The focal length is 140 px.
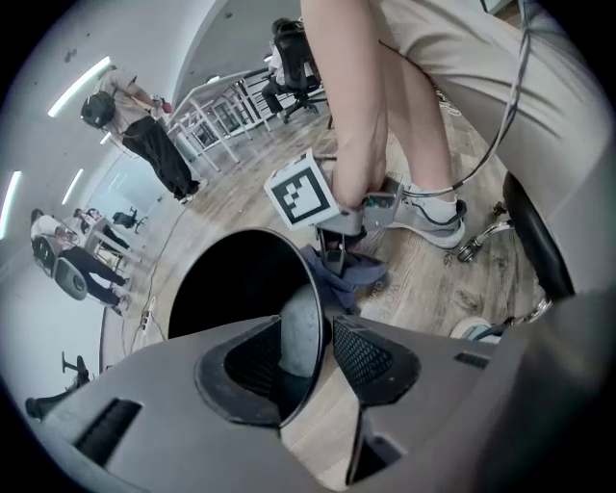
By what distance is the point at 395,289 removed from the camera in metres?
0.300

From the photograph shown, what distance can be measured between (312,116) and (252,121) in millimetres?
1595

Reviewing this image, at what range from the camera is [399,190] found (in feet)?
0.544

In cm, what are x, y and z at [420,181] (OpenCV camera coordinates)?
(23.9, -13.9, 25.1)

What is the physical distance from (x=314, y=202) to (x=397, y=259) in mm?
289

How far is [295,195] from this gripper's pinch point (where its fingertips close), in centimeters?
12.0

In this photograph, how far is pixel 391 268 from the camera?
326 mm

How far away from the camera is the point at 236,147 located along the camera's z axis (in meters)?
1.690

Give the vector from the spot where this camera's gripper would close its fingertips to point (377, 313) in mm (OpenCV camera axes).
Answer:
(146, 96, 180)

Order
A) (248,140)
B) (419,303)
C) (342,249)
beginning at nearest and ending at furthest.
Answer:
(342,249)
(419,303)
(248,140)

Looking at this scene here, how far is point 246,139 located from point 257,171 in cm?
147.9

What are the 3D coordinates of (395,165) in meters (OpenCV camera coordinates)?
(0.355, -0.335, 0.501)

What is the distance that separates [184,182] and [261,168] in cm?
85.4

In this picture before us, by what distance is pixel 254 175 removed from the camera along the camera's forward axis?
34.58 inches

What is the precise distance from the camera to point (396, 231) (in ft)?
1.194

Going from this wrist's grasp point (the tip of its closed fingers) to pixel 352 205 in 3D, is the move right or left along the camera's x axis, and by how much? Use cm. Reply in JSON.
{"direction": "right", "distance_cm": 4.6}

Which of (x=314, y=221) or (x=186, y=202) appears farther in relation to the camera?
(x=186, y=202)

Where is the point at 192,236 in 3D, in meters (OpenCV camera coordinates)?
(-0.747, -0.064, 0.795)

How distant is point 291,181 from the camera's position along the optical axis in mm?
148

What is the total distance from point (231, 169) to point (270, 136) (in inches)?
24.31

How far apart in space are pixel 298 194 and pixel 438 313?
14.39 inches

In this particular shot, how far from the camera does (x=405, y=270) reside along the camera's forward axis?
310 mm

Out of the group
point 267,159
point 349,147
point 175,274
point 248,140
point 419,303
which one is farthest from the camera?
point 248,140

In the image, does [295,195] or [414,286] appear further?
[414,286]

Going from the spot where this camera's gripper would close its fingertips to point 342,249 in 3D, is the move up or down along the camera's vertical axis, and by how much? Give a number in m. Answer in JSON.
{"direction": "up", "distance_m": 0.048}

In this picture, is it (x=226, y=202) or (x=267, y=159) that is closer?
(x=226, y=202)

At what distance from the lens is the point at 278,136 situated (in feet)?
4.057
